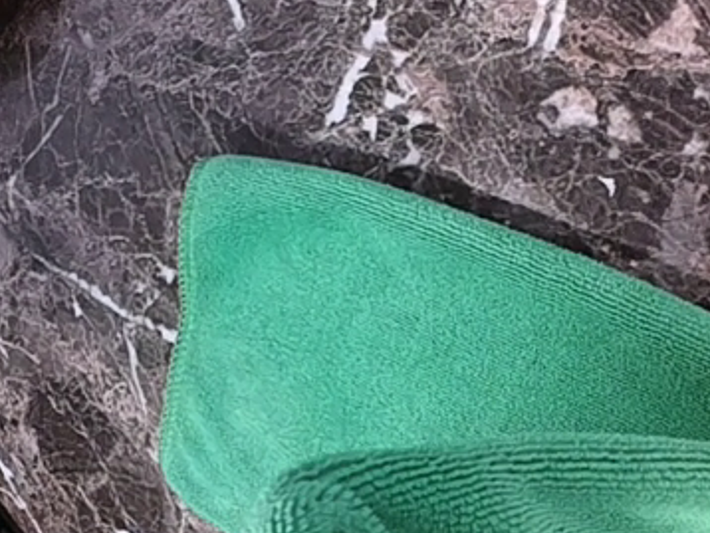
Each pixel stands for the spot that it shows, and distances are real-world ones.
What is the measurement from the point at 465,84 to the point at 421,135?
21mm

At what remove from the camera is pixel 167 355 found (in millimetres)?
270

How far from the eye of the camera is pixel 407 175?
204 millimetres

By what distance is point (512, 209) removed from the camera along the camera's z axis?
18.6cm

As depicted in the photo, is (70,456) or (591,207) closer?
(591,207)

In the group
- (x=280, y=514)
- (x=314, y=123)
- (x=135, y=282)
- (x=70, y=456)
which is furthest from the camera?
(x=70, y=456)

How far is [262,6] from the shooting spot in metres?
0.23

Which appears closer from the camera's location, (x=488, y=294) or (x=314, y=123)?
(x=488, y=294)

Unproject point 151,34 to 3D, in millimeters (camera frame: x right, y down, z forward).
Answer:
(-82, -97, 262)

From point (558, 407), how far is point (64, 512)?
283mm

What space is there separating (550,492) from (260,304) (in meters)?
0.14

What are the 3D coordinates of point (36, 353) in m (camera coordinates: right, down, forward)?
(-0.168, 0.045, 0.331)

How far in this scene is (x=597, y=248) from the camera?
0.17 meters

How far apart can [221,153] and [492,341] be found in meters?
0.12

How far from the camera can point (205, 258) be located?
23.2 centimetres

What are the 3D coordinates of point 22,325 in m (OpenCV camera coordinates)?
(-0.180, 0.031, 0.338)

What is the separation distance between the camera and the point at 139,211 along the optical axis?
0.896ft

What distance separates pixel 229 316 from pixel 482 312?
0.09 m

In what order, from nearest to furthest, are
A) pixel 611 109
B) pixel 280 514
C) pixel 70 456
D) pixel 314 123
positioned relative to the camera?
1. pixel 280 514
2. pixel 611 109
3. pixel 314 123
4. pixel 70 456

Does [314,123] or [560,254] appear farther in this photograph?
[314,123]

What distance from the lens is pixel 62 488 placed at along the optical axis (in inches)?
13.01

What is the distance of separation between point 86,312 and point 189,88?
4.75 inches

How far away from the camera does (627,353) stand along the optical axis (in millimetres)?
163
